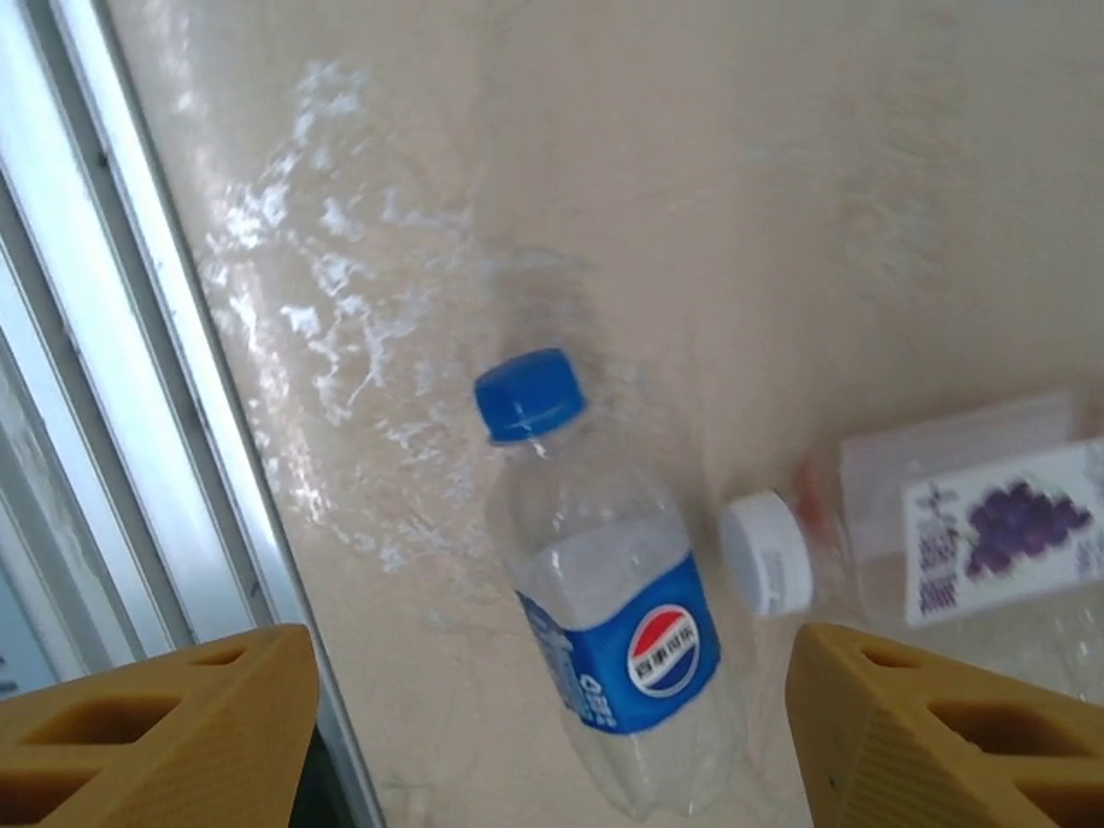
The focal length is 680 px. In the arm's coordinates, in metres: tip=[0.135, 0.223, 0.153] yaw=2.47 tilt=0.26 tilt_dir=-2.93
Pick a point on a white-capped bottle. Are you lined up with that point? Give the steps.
White-capped bottle: at (984, 537)
Where the gripper would land: (495, 433)
Offset right in the image ≈ 0.156 m
Offset up in the image ≈ -0.040 m
Image right, in the arm's axes = (cos(yaw), sin(yaw)) = (cos(2.47), sin(2.47)) = (-0.783, 0.622)
Image up, in the arm's axes = (-sin(yaw), cos(yaw)) = (-0.622, -0.783)
Move = offset right × image right + offset up × image up = 0.156 × (-0.783, 0.622) + (-0.040) × (-0.622, -0.783) = (-0.097, 0.128) m
Target = tip + move = (0.135, 0.223) + (-0.097, 0.128) = (0.038, 0.351) m
Distance to move = √((-0.097)² + 0.128²) = 0.161 m
Lined up (within 0.02 m)? 0.161 ≥ 0.02, so no
